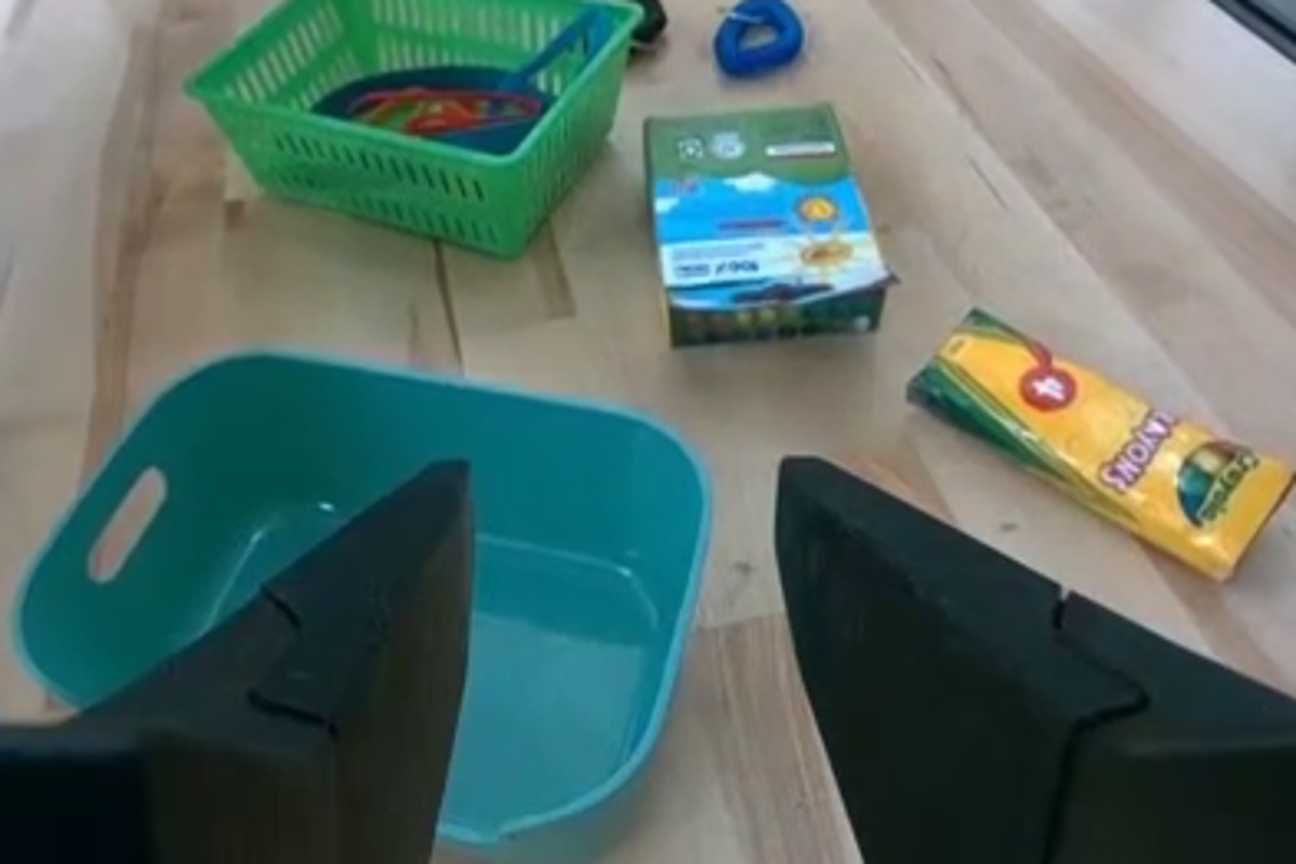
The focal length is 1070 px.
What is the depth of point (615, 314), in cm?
37.8
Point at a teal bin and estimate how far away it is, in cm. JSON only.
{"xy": [278, 436], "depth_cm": 30.8}
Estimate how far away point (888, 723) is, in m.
0.080
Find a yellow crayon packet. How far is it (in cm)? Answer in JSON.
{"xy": [1195, 493], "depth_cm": 27.9}
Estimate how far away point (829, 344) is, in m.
0.357
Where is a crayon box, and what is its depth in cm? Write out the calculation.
Position in the image: (770, 262)
Edge pixels: (659, 233), (869, 215)
Span in pixels = √((869 - 659)² + (233 - 215)²) = 211 px
Actual span ≈ 7.1 cm
Distance from the camera = focal length · actual span / span in pixels = 1070 · 7.1 / 211 = 36.0 cm
